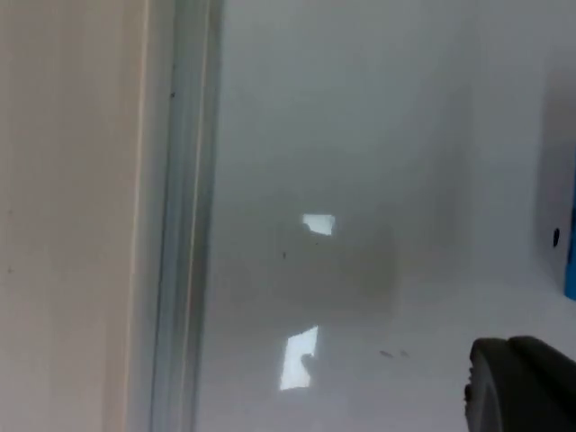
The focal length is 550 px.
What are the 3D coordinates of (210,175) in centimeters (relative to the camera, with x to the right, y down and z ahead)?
(-2.0, -1.3, 13.7)

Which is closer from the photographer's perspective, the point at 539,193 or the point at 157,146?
the point at 157,146

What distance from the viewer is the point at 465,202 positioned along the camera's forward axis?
6.40 inches

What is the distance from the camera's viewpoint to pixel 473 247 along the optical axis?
0.541 ft

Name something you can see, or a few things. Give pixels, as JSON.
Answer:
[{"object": "blue cube", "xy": [574, 243]}]

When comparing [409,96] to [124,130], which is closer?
[124,130]

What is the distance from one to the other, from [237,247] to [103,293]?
0.034 m

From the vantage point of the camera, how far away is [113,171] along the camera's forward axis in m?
0.130

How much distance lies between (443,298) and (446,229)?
2.0cm

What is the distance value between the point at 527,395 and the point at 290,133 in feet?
0.271

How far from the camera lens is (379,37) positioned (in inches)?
5.85

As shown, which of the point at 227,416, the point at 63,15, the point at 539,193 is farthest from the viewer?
the point at 539,193

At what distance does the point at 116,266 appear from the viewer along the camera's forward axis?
132 mm

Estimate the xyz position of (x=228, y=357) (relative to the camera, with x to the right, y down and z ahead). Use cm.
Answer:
(-1.6, 3.4, 14.3)

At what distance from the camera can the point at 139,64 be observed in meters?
0.130

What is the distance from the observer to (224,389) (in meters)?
0.144

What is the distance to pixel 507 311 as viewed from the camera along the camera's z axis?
0.171m

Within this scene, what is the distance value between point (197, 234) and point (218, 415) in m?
0.048
